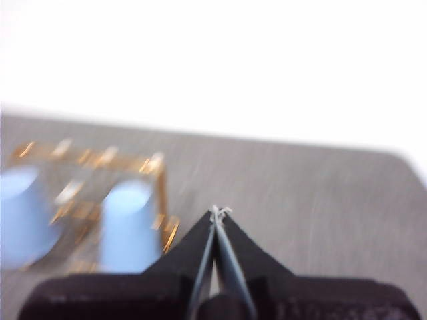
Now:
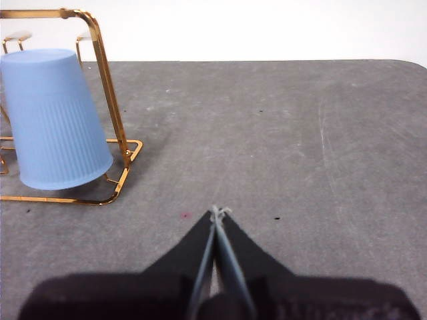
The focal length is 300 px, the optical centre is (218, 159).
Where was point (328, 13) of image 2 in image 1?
[333, 113]
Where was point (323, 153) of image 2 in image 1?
[307, 254]
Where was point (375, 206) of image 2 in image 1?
hidden
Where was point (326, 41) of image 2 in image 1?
[330, 133]
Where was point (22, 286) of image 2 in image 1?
out of view
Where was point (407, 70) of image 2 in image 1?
[394, 168]
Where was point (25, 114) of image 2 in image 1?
[116, 235]
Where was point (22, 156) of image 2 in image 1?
[107, 255]
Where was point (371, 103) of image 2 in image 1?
[354, 205]
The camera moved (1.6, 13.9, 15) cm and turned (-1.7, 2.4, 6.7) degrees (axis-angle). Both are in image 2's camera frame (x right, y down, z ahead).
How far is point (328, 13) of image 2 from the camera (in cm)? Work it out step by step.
In image 1: (333, 113)
Lens distortion: small
Corrected for the turn = (333, 113) rotated by (1.7, -2.4, -6.7) degrees = (313, 92)
Shift in y = 92 - 13 = 79 px
Pixels from centre = 92 - 159 = -67 px
Depth = (focal length × move down - pixels from centre × move ahead) / shift = (300 × 13.9 - (-67) × 15) / 79 = (4170 - (-1005)) / 79 = 5175 / 79 = 65.5 cm
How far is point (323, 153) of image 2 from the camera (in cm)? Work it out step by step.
In image 1: (307, 254)
Lens distortion: small
Corrected for the turn = (307, 254) rotated by (1.7, -2.4, -6.7) degrees = (303, 233)
Shift in y = 233 - 153 = 80 px
Pixels from centre = 233 - 159 = 74 px
Depth = (focal length × move down - pixels from centre × move ahead) / shift = (300 × 13.9 - 74 × 15) / 80 = (4170 - 1110) / 80 = 3060 / 80 = 38.2 cm
